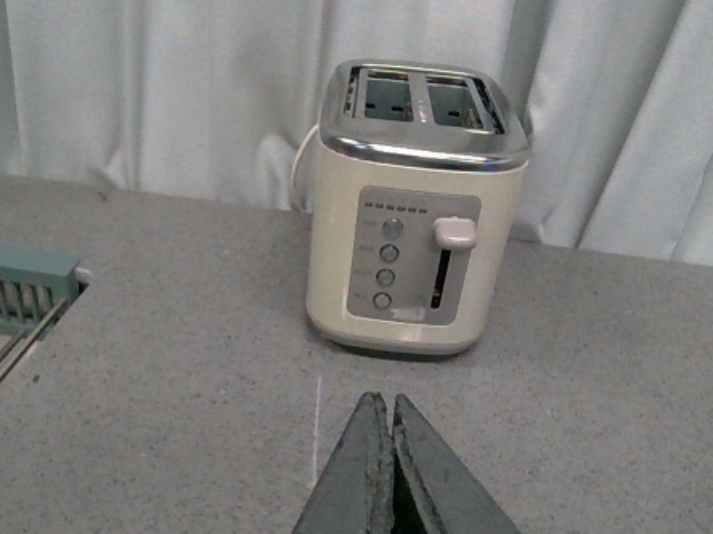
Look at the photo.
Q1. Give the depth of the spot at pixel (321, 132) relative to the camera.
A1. 45.6 cm

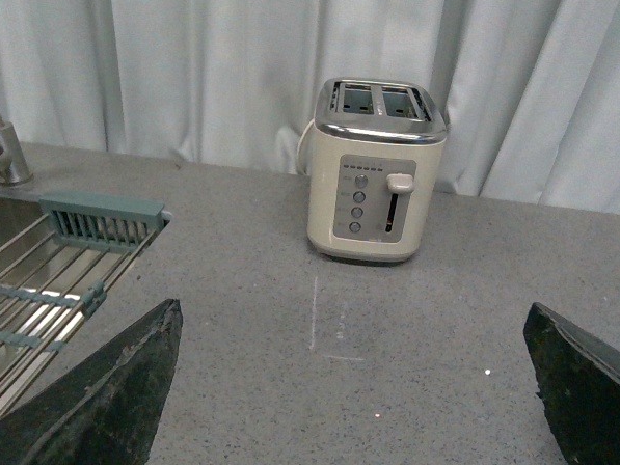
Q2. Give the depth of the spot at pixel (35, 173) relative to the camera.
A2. 71.5 cm

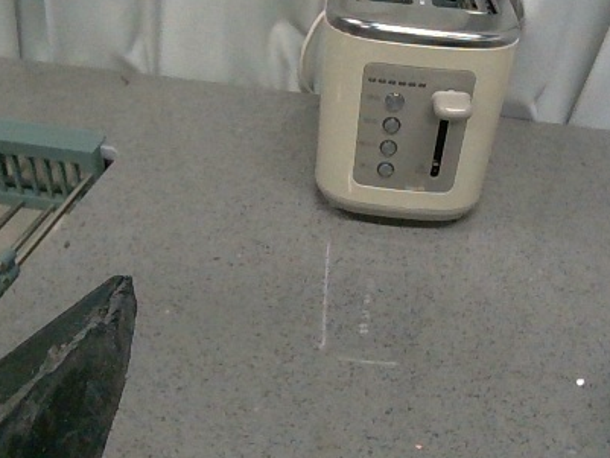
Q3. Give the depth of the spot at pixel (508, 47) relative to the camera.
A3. 43.5 cm

